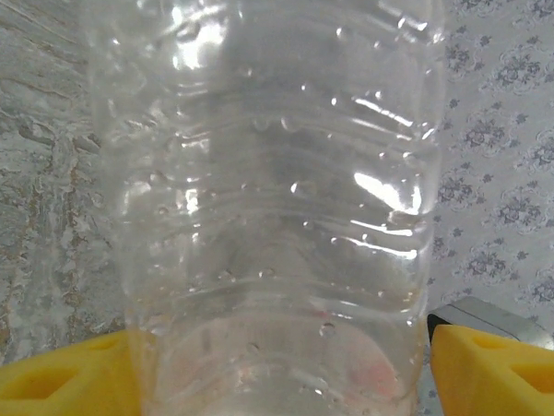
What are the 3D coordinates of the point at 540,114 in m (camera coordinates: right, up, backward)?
(0.340, 0.120, -0.453)

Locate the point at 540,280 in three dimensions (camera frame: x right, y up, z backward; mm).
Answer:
(358, -99, -474)

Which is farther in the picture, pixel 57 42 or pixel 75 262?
pixel 57 42

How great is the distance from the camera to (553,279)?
0.467 m

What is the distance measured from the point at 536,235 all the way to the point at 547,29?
0.262 metres

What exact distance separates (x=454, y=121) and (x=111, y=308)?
1.586 feet

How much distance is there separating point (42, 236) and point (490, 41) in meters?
0.554

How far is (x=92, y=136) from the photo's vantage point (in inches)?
12.99

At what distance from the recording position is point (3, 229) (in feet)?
0.807

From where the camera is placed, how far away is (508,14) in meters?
0.457

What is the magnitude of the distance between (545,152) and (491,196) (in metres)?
0.083

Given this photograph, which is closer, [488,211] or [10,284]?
[10,284]

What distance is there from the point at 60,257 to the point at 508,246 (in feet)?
1.734

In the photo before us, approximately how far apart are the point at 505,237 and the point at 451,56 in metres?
0.262

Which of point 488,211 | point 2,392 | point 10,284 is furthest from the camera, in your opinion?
point 488,211

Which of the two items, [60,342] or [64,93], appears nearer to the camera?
[60,342]

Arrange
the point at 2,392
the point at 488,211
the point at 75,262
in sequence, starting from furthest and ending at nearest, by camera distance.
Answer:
1. the point at 488,211
2. the point at 75,262
3. the point at 2,392

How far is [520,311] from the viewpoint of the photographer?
49.1 centimetres

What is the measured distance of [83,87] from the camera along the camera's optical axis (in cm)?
34.2

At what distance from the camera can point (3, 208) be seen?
0.823 ft

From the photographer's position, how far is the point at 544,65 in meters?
0.445

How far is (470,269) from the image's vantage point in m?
0.514

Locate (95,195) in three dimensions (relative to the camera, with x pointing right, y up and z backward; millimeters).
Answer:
(-155, 11, -311)
